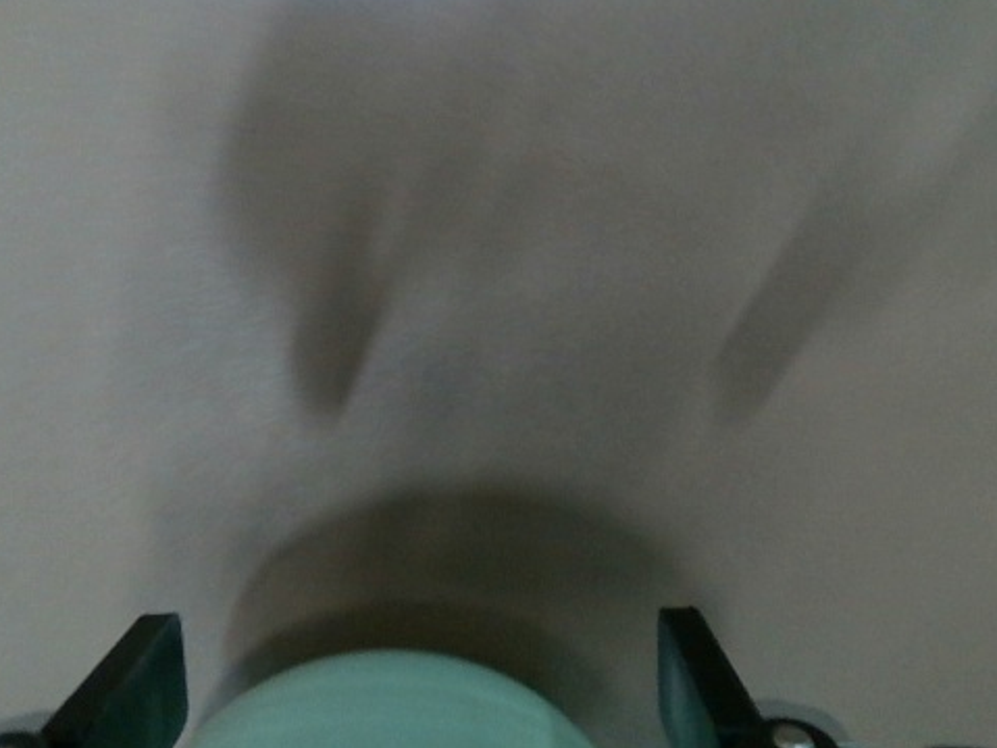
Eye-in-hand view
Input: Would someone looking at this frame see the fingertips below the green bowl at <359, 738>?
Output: No.
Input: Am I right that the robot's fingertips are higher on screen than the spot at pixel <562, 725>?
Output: Yes.
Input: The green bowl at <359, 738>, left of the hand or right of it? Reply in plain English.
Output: Horizontally, the green bowl at <359, 738> is offset from the gripper to the left.
